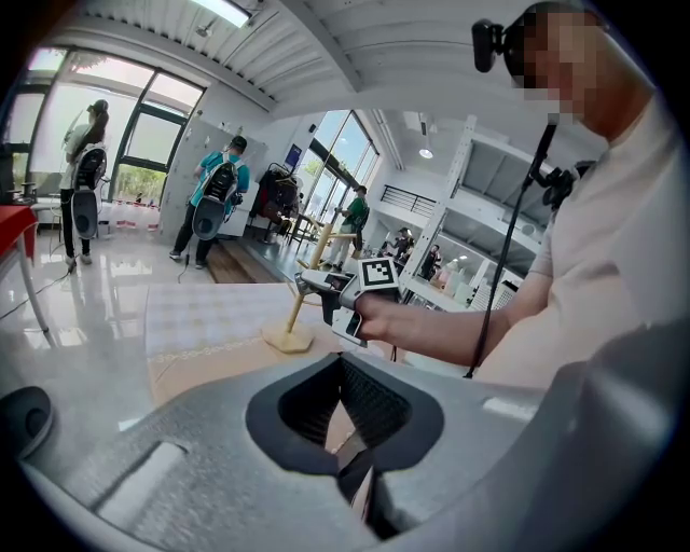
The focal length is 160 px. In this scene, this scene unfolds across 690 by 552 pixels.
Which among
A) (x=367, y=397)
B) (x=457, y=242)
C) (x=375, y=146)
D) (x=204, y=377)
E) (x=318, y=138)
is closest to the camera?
(x=367, y=397)

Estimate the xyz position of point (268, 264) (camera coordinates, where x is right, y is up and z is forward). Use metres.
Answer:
(-1.137, 0.146, 2.374)

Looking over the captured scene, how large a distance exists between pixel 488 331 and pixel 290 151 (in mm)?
4151

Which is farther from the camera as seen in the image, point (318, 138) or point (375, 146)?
point (375, 146)

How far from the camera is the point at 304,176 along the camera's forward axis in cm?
385.3

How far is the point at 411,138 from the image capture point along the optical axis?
13.701 ft

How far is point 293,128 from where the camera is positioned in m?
2.72

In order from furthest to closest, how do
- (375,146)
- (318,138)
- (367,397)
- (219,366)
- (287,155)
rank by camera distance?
(375,146) → (318,138) → (287,155) → (219,366) → (367,397)

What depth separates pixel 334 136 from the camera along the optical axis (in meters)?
3.80

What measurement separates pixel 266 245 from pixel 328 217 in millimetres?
2595

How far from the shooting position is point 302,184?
11.739ft

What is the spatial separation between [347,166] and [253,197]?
3515mm

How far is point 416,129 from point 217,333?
6188 mm

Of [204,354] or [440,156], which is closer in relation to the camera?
[204,354]

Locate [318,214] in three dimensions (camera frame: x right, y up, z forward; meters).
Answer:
(-0.754, 1.864, 4.829)

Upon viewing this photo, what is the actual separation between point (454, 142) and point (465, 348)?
19.212 ft

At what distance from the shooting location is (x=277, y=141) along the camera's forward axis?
8.624 feet

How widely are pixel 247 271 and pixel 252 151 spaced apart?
213.2cm

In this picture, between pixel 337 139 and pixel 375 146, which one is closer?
pixel 337 139

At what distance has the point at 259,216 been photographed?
3.10 meters

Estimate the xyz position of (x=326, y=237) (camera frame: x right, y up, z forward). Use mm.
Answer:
(-41, 88, 385)

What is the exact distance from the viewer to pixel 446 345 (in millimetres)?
207

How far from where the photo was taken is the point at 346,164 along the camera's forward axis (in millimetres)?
4635
